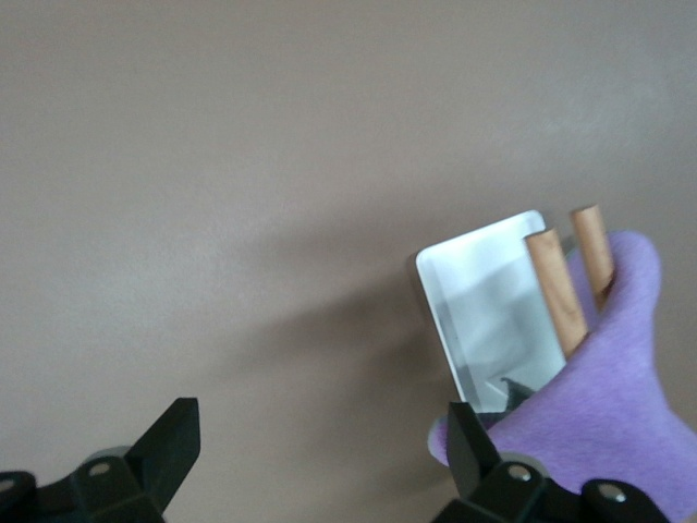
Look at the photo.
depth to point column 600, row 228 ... 237 mm
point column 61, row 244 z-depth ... 310 mm
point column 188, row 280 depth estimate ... 320 mm
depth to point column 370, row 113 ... 327 mm
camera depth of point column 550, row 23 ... 336 mm
